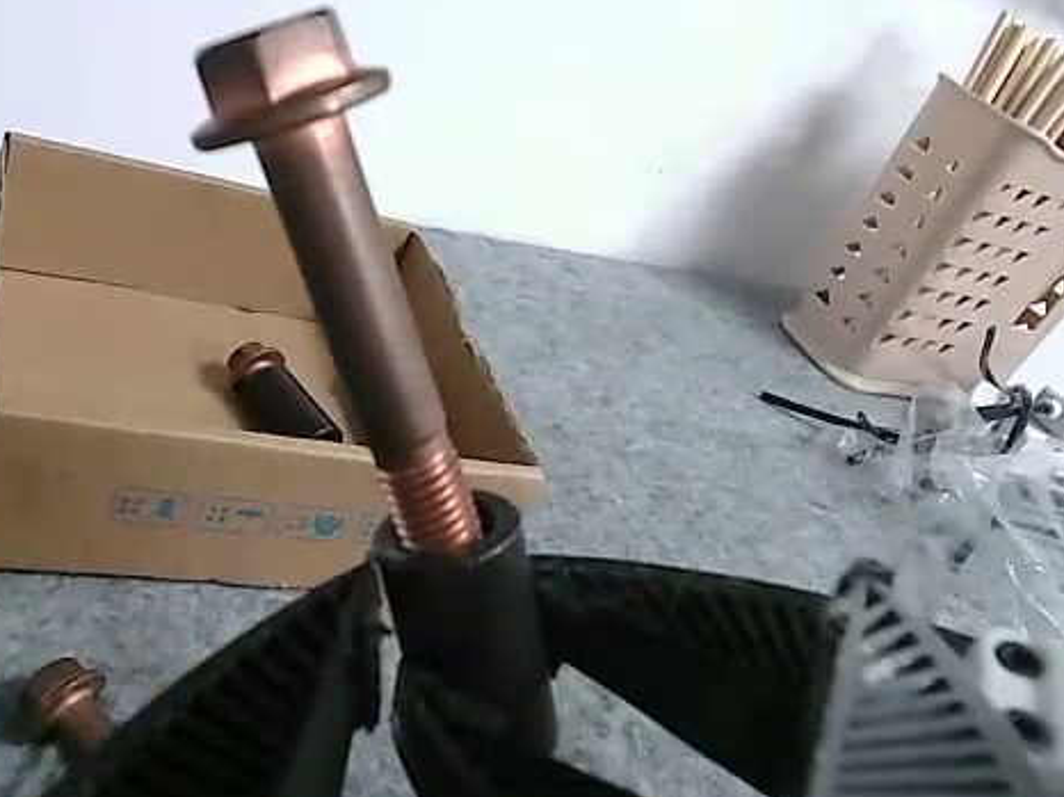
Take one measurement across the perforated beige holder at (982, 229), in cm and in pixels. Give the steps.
Real size: about 15.3 cm
Edges: (881, 391), (1050, 141)
Size in the image = sqrt((1050 - 881)^2 + (391 - 141)^2) = 302 px
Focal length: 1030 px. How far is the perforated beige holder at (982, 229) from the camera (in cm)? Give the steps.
Distance from the camera = focal length * real size / size in the image = 1030 * 15.3 / 302 = 52.2 cm
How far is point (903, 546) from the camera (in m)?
0.450
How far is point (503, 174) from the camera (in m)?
0.533
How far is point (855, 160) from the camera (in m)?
0.627
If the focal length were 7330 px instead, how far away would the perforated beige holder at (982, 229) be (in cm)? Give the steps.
Distance from the camera = focal length * real size / size in the image = 7330 * 15.3 / 302 = 371.4 cm
